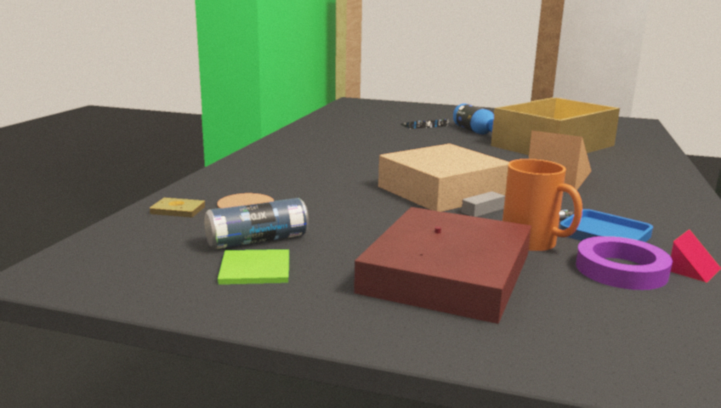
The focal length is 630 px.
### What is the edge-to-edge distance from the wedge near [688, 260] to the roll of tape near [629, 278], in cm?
0.5 centimeters

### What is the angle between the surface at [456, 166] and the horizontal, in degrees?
0 deg

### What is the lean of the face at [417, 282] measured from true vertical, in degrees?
0 deg

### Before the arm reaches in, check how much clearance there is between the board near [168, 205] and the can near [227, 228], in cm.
10.0 centimeters

